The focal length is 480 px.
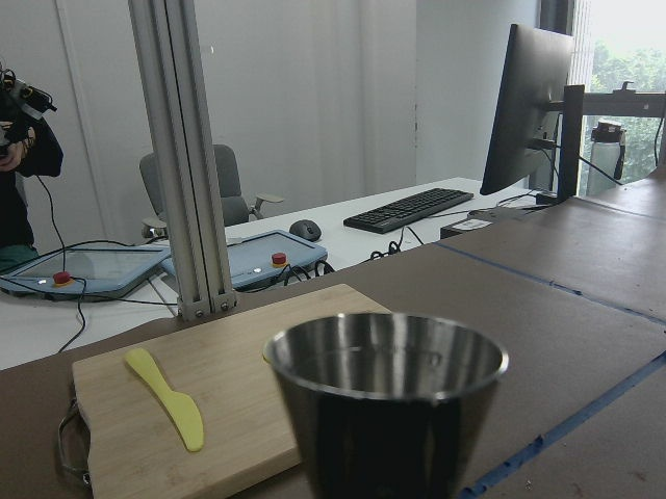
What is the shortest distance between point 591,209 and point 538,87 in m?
0.29

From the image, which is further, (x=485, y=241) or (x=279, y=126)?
(x=279, y=126)

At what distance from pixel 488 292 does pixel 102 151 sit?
6.908 ft

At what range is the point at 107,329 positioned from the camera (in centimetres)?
81.4

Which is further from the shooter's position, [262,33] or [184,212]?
[262,33]

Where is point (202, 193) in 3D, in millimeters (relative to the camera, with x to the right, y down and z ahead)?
(-152, -68, 559)

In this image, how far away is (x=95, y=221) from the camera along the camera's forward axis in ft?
7.50

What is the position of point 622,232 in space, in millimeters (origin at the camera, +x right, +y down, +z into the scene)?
(494, -34, 826)

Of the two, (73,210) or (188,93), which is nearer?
(188,93)

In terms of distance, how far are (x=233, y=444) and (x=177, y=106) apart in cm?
35.2

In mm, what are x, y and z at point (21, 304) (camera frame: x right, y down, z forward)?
(-603, 100, 931)

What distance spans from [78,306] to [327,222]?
0.67m

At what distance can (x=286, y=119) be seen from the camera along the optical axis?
272.9cm

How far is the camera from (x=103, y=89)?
7.121ft

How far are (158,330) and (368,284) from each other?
28.2 cm

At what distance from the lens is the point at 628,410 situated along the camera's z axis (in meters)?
0.41

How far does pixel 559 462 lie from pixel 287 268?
644 millimetres

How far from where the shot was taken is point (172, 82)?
51.2 centimetres

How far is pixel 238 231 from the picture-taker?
1.30 meters

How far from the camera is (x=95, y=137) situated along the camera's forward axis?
220.1 cm

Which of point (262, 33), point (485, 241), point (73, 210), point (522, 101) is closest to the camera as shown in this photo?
point (485, 241)

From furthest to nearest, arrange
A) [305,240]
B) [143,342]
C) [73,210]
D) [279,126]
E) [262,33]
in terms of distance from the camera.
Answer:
[279,126] → [262,33] → [73,210] → [305,240] → [143,342]

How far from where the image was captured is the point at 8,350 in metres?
0.76
